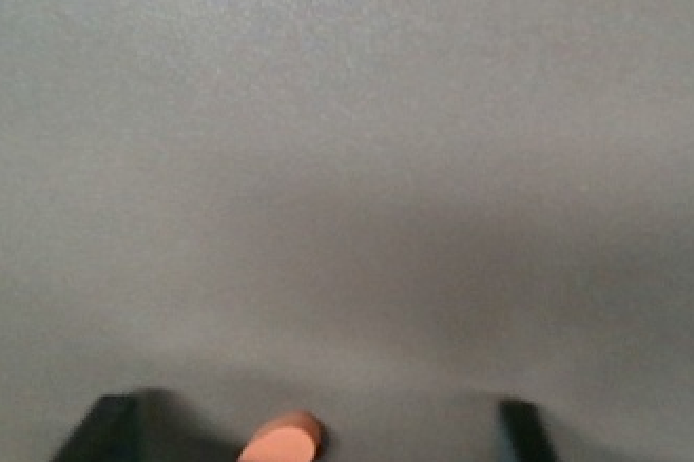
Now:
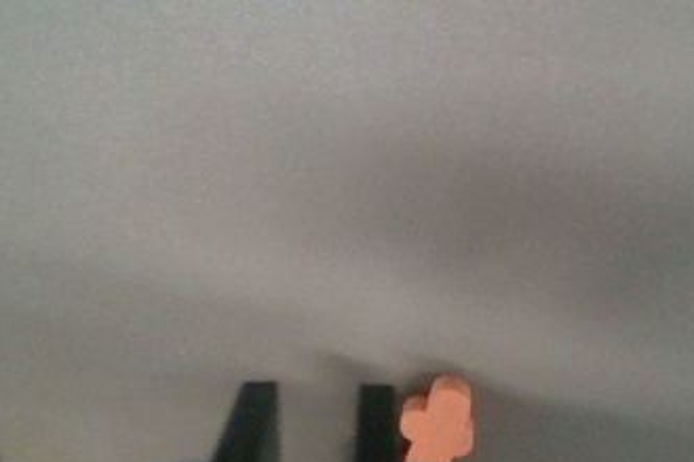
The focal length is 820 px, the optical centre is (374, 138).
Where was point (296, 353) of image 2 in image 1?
[225, 421]
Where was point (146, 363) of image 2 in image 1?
[46, 436]
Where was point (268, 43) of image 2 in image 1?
[187, 47]
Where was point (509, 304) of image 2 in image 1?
[480, 359]
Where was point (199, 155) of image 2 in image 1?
[106, 182]
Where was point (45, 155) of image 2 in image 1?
out of view
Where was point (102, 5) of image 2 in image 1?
out of view
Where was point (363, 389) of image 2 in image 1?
on the gripper
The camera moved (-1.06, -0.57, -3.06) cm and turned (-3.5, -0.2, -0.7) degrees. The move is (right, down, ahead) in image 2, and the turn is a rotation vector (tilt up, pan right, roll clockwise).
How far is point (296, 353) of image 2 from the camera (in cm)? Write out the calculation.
In image 1: (225, 421)
Lens distortion: small
Without the rotation = (225, 421) rotated by (3.5, 0.2, 0.7) degrees = (228, 364)
Shift in x = 228 − 296 = -68 px
Pixels from centre = 228 − 374 = -146 px
Depth = (focal length × move right − pixels from centre × move ahead) ÷ shift = (820 × (-1.06) − (-146) × (-3.06)) ÷ (-68) = (-869.2 − 446.76) ÷ (-68) = -1315.96 ÷ (-68) = 19.4 cm
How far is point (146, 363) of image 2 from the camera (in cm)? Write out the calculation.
In image 1: (46, 436)
Lens distortion: small
Without the rotation = (46, 436) rotated by (3.5, 0.2, 0.7) degrees = (53, 376)
Shift in x = 53 − 146 = -93 px
Pixels from centre = 53 − 374 = -321 px
Depth = (focal length × move right − pixels from centre × move ahead) ÷ shift = (820 × (-1.06) − (-321) × (-3.06)) ÷ (-93) = (-869.2 − 982.26) ÷ (-93) = -1851.46 ÷ (-93) = 19.9 cm
